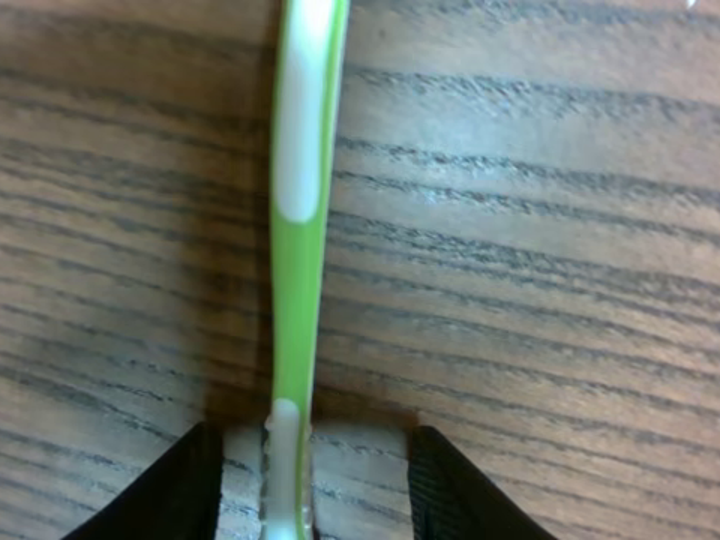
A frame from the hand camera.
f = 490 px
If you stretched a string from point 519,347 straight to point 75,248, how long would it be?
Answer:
9cm
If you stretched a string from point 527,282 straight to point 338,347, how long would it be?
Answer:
4cm
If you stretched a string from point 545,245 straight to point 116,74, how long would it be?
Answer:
8cm
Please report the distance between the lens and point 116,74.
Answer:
8cm
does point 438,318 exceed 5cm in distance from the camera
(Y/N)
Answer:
Y
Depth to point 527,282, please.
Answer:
10cm
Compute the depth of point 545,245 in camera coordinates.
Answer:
10cm
